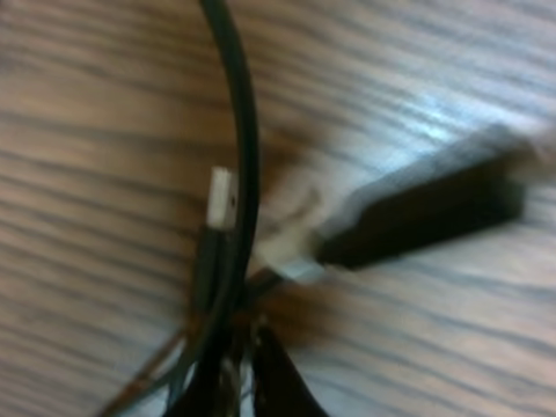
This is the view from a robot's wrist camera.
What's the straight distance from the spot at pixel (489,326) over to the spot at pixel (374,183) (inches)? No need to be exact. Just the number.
2
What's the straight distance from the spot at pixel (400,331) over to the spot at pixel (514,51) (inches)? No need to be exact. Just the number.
3
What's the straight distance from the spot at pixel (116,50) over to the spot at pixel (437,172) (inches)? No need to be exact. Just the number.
3
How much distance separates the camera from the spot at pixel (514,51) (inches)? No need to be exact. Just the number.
3
